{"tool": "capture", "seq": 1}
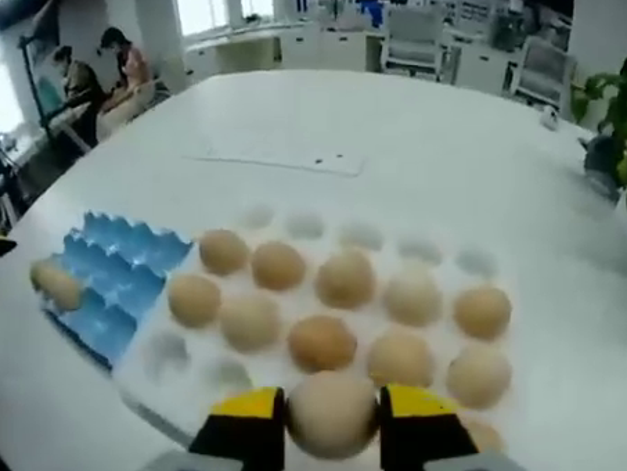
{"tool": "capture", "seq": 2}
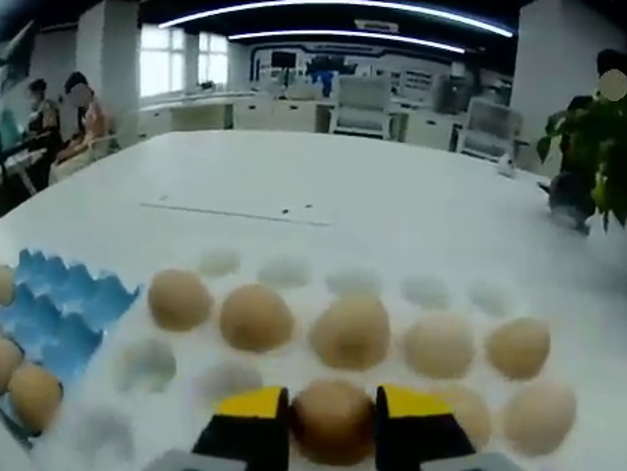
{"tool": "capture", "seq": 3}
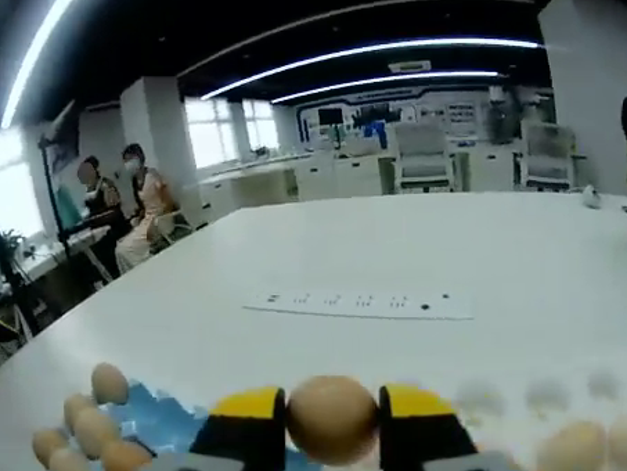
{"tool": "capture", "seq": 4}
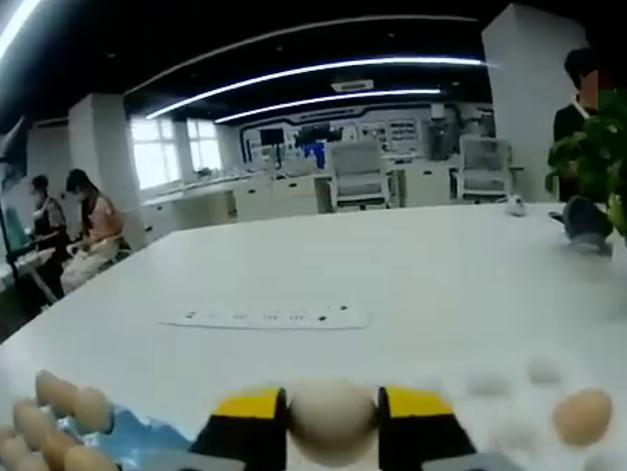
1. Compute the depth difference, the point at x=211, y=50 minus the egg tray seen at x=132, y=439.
Behind the egg tray seen at x=132, y=439, at a greater camera distance, sits the point at x=211, y=50, by 299.0 cm.
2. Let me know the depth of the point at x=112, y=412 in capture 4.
The distance between the camera and the point at x=112, y=412 in capture 4 comes out to 16.6 cm.
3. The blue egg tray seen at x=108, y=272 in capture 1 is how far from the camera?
The estimated depth of the blue egg tray seen at x=108, y=272 in capture 1 from the camera is 25.0 cm.
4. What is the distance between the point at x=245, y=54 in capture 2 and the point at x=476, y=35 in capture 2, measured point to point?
Measured point to point, the point at x=245, y=54 in capture 2 and the point at x=476, y=35 in capture 2 are 499.9 cm apart.
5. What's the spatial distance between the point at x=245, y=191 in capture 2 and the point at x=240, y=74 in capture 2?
The 3D distance between the point at x=245, y=191 in capture 2 and the point at x=240, y=74 in capture 2 comes to 684.9 cm.
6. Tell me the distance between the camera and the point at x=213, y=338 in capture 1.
The scene depth at the point at x=213, y=338 in capture 1 is 18.8 cm.
